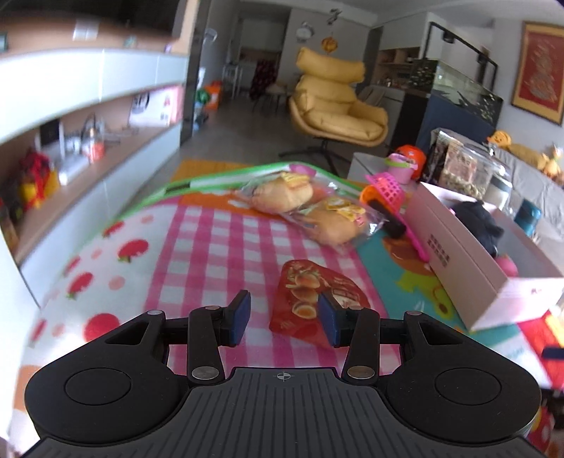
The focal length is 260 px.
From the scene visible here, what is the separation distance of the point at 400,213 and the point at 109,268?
0.37 metres

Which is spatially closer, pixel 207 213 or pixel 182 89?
pixel 207 213

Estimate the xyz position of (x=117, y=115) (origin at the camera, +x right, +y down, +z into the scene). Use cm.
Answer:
(-105.2, -75.0, 132.8)

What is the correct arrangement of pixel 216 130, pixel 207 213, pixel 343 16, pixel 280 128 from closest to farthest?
pixel 207 213, pixel 216 130, pixel 280 128, pixel 343 16

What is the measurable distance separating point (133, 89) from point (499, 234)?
140.3cm

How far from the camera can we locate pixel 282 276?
0.20 meters

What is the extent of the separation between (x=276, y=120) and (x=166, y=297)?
11.611 ft

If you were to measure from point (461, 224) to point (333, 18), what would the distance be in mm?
4662

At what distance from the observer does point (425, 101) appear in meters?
1.82

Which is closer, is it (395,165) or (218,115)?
(395,165)

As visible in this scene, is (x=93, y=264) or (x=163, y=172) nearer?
(x=93, y=264)

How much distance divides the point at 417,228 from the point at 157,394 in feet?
1.11

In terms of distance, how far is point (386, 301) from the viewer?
0.22m

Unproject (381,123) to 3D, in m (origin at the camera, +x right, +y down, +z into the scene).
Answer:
(0.742, -0.818, 1.757)

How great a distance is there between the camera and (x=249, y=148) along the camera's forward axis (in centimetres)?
221.8

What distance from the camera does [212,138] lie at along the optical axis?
2310 mm

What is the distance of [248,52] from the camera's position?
4701 millimetres

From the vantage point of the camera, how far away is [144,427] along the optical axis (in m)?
0.04

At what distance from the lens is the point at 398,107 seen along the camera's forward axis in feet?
9.97

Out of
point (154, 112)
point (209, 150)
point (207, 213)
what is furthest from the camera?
point (209, 150)

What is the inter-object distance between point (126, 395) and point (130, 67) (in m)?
1.30

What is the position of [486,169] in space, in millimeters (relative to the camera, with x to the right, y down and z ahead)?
(667, -204, 649)

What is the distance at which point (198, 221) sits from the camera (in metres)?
0.25
